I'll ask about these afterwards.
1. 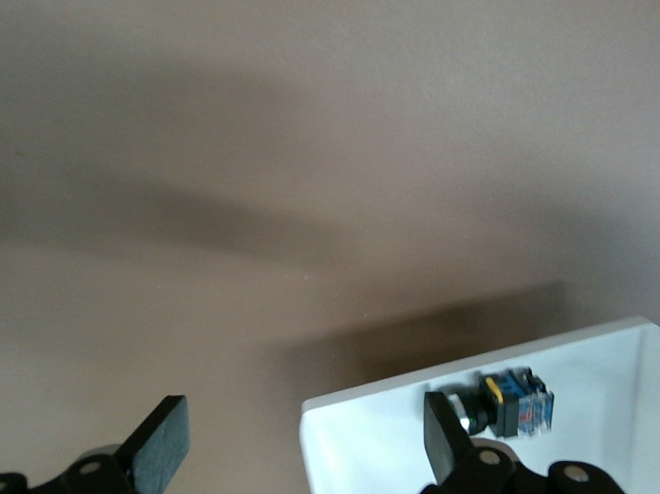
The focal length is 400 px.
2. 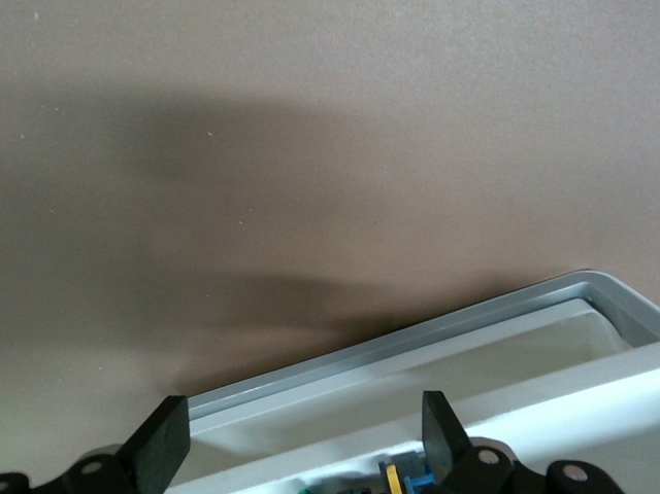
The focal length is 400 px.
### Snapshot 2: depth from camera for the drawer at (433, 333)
8.7 in

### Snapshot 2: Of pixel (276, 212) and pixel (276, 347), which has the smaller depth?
Pixel (276, 212)

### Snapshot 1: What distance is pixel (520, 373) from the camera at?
10.9 in

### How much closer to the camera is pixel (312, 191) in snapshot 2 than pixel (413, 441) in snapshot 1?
3.7 in

